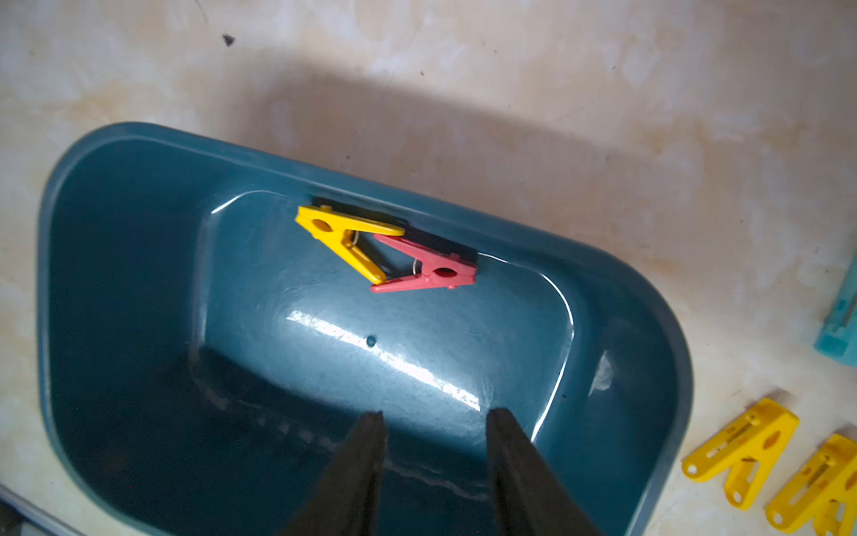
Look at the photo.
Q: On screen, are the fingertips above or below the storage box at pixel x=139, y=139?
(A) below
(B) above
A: (A) below
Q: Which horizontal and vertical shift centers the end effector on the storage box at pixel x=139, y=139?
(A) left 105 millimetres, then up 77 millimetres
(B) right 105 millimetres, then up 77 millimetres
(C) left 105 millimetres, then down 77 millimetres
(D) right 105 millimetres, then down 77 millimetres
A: (A) left 105 millimetres, then up 77 millimetres
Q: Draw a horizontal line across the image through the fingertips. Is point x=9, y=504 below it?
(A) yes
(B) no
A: (A) yes
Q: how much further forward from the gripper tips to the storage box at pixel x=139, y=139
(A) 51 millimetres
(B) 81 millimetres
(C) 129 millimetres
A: (A) 51 millimetres
